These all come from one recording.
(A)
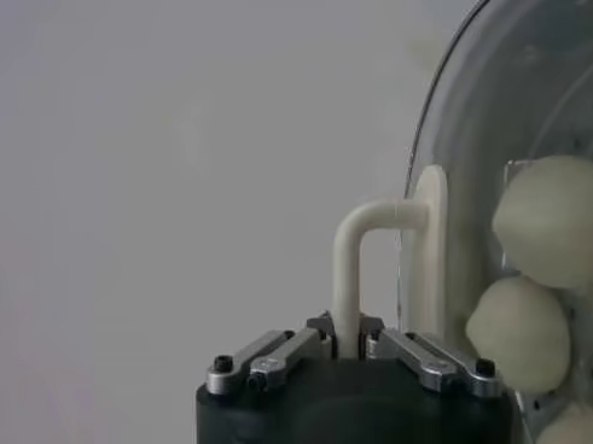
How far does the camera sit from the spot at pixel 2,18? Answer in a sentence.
The camera sees the spot at pixel 2,18 at a depth of 0.594 m.

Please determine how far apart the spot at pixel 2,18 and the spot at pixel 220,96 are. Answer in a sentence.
Measured point to point, the spot at pixel 2,18 and the spot at pixel 220,96 are 0.327 m apart.

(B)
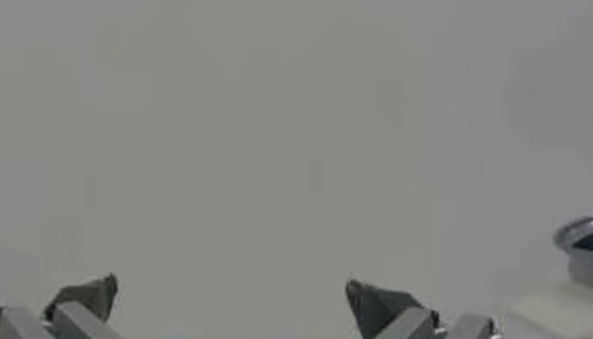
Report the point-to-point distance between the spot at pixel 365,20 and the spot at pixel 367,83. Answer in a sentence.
distance from the spot at pixel 365,20 to the spot at pixel 367,83 is roughly 0.068 m

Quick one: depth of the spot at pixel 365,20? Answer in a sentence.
The camera sees the spot at pixel 365,20 at a depth of 0.637 m.

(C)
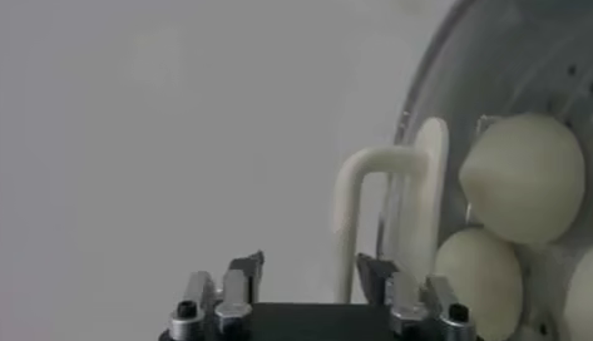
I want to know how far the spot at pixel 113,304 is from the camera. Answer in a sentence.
The estimated depth of the spot at pixel 113,304 from the camera is 0.478 m.

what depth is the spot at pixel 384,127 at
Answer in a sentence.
The estimated depth of the spot at pixel 384,127 from the camera is 0.581 m.

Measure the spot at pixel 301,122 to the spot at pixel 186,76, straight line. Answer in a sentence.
A string stretched from the spot at pixel 301,122 to the spot at pixel 186,76 would measure 0.161 m.

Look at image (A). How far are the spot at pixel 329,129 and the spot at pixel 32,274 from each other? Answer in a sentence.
The 3D distance between the spot at pixel 329,129 and the spot at pixel 32,274 comes to 0.437 m.

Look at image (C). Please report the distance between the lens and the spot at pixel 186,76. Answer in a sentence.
The distance from the camera to the spot at pixel 186,76 is 0.521 m.

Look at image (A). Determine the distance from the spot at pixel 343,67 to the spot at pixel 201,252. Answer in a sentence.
The spot at pixel 343,67 and the spot at pixel 201,252 are 0.327 m apart.

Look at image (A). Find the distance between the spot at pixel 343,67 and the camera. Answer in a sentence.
The distance between the lens and the spot at pixel 343,67 is 0.573 m.

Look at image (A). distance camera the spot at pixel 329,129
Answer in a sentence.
From the lens, the spot at pixel 329,129 is about 0.554 m away.

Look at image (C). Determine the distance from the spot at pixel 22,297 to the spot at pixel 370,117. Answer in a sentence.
The vector from the spot at pixel 22,297 to the spot at pixel 370,117 has a length of 0.482 m.

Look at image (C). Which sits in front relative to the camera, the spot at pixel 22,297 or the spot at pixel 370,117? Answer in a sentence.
In the depth comparison of the spot at pixel 22,297 and the spot at pixel 370,117, the closer one is the spot at pixel 22,297.

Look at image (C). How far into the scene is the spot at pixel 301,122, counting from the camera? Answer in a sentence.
The depth of the spot at pixel 301,122 is 0.560 m.

